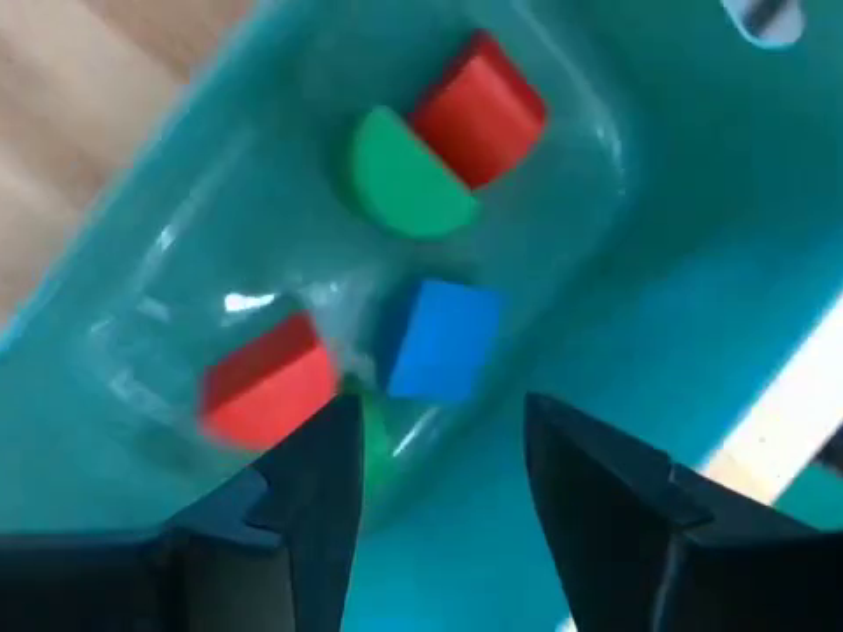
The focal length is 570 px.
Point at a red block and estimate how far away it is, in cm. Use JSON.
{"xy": [478, 120], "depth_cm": 16.5}
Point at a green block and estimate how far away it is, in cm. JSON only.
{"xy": [415, 199], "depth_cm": 15.6}
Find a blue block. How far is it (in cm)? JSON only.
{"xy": [446, 341], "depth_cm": 18.0}
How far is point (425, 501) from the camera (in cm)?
19.9
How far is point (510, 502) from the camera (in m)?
0.18
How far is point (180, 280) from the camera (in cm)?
17.0
